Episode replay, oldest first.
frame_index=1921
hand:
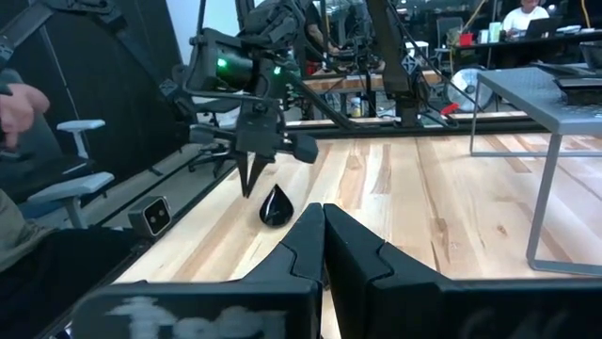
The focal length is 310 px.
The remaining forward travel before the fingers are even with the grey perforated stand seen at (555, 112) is 0.171 meters.
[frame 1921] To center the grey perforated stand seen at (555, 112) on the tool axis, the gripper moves 0.213 meters right and 0.010 meters up.
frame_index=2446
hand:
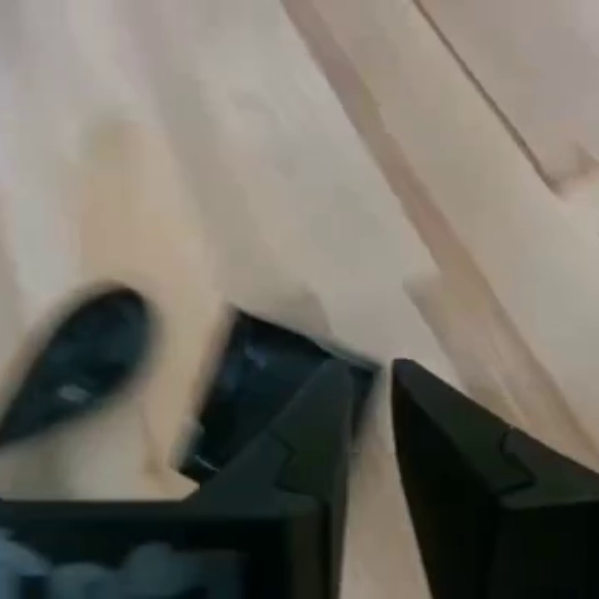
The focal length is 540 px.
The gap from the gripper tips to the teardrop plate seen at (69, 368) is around 0.171 meters.
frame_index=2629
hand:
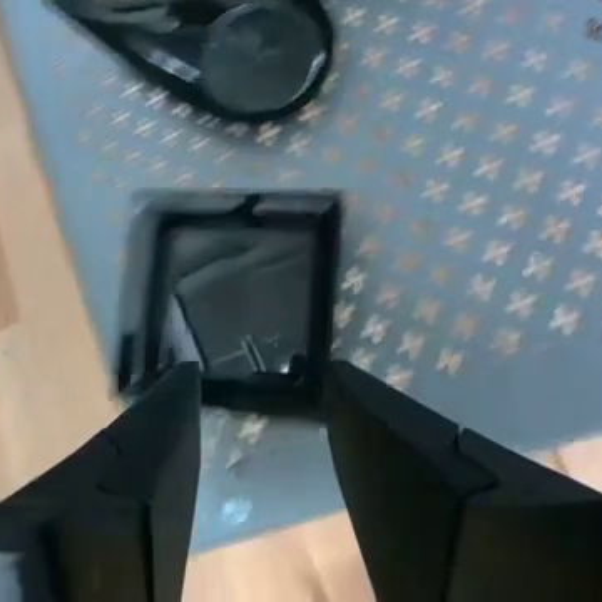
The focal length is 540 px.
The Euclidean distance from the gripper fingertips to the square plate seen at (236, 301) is 0.048 meters.
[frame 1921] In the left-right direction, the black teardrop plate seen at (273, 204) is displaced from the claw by 0.047 meters left.
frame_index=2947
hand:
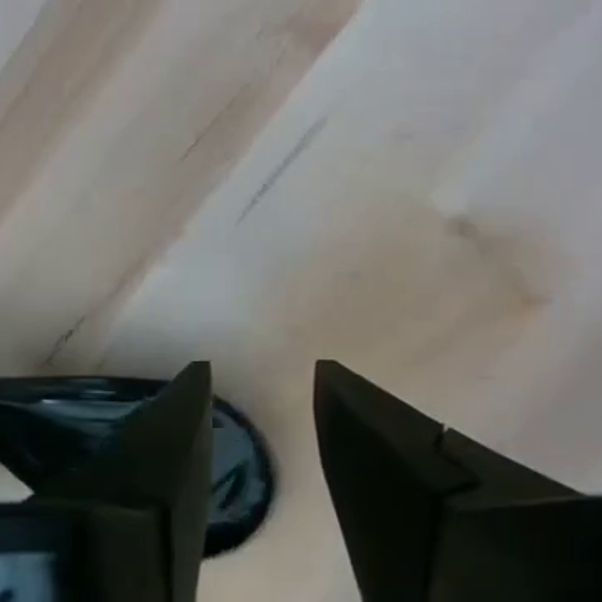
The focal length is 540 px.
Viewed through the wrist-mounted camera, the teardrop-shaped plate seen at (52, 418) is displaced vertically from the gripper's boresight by 0.029 meters down.
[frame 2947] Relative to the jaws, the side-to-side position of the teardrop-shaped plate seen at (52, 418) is 0.059 meters left.
